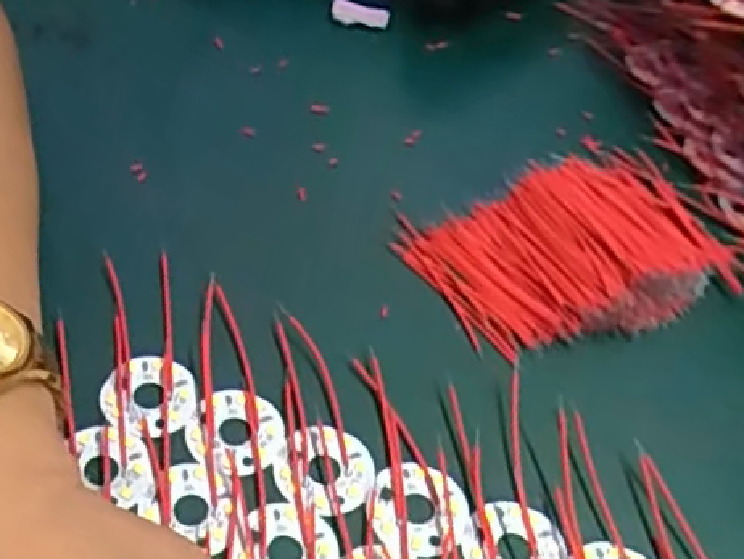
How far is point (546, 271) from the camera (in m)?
0.336
